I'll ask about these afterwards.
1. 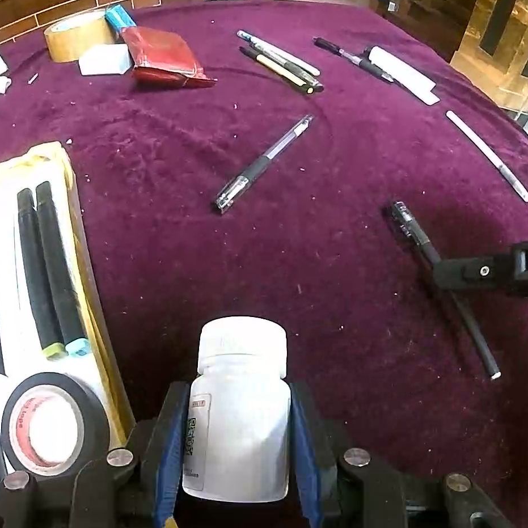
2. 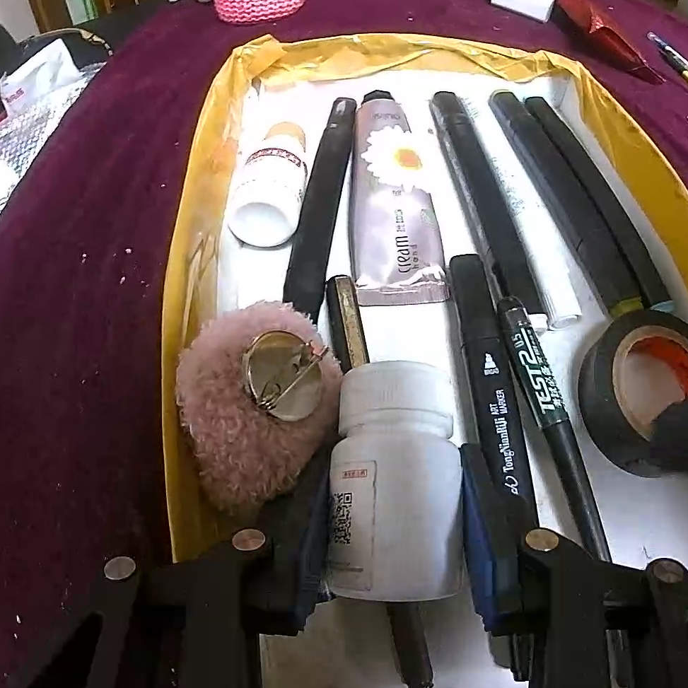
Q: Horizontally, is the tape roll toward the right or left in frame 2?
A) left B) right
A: B
